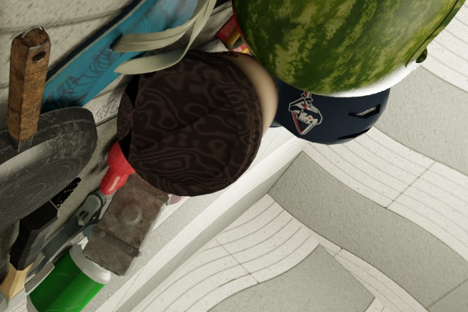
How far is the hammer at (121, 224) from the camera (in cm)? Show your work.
Edge pixels: (150, 185), (100, 266)
Real size across the view ≈ 16.4 cm
Size in the image = sqrt((150 - 100)^2 + (266 - 185)^2) = 95 px
Focal length ≈ 660 px
Depth = focal length * real size / size in the image = 660 * 16.4 / 95 = 113.9 cm
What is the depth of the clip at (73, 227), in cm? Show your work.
Edge pixels: (105, 195), (32, 274)
Real size across the view ≈ 17.0 cm
Size in the image = sqrt((105 - 32)^2 + (274 - 195)^2) = 108 px
Depth = focal length * real size / size in the image = 660 * 17.0 / 108 = 103.9 cm
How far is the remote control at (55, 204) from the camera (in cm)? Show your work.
Edge pixels: (19, 227), (81, 180)
Real size across the view ≈ 10.4 cm
Size in the image = sqrt((81 - 19)^2 + (227 - 180)^2) = 78 px
Depth = focal length * real size / size in the image = 660 * 10.4 / 78 = 88.0 cm
